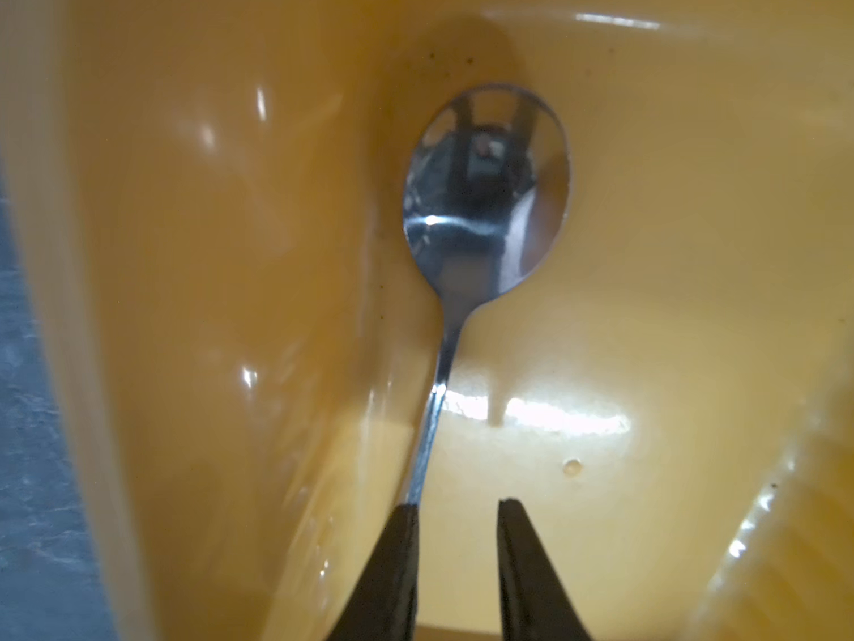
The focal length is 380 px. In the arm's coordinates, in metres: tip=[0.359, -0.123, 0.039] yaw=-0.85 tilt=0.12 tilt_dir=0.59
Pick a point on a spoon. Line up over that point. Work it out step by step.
Spoon: pixel (487, 192)
Going straight down, the gripper lands at: (445, 455)
Error right in the picture: about 0.009 m
Error up in the picture: about 0.074 m
Picture right, in the arm's axes = (cos(yaw), sin(yaw)) = (cos(-0.85), sin(-0.85)) = (0.660, -0.751)
Picture up, in the arm's axes = (-sin(yaw), cos(yaw)) = (0.751, 0.660)
Move = error right * picture right + error up * picture up = 0.009 * (0.660, -0.751) + 0.074 * (0.751, 0.660) = (0.062, 0.042) m
New position = tip + move = (0.359, -0.123) + (0.062, 0.042) = (0.421, -0.081) m
Distance to move = sqrt(0.062^2 + 0.042^2) = 0.075 m
Lined up before moving (within 0.02 m)? 0.075 >= 0.02, so no
